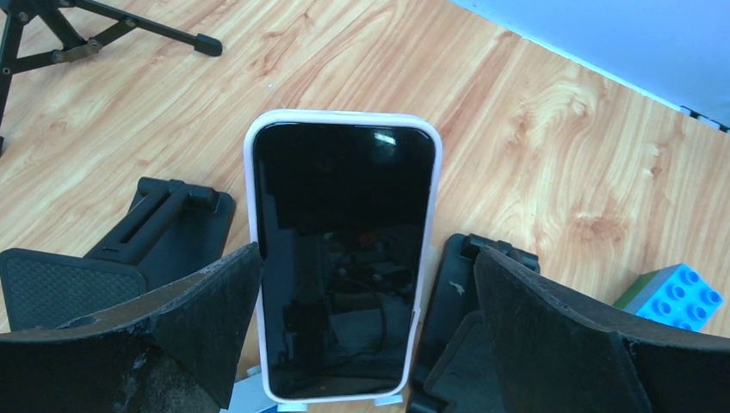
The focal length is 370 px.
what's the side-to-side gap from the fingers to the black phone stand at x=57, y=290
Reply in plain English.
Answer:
Something like 5.7 in to the left.
